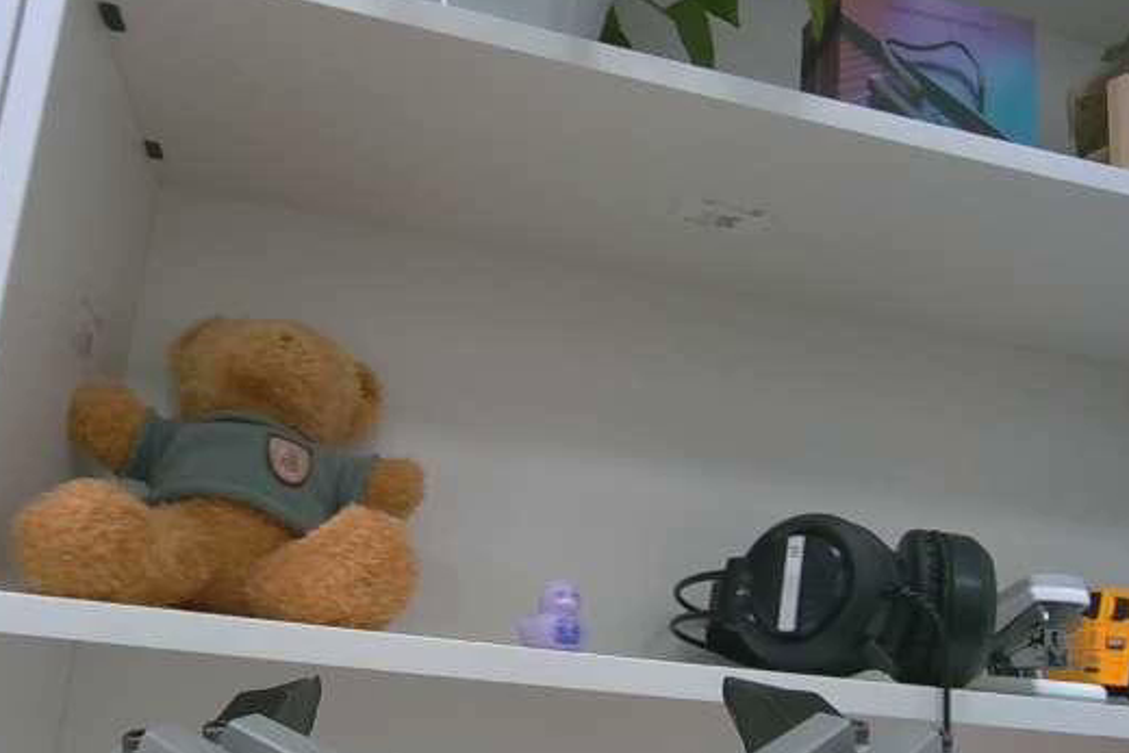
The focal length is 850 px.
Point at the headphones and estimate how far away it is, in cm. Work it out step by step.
Location: (819, 600)
Edges: (682, 580), (993, 611)
Size in the image = sqrt((993 - 682)^2 + (611 - 580)^2) = 313 px
Actual size: about 18.9 cm
Distance = focal length * actual size / size in the image = 850 * 18.9 / 313 = 51.3 cm
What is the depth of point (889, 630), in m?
0.48
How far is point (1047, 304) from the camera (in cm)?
70.1
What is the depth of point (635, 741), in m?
0.66
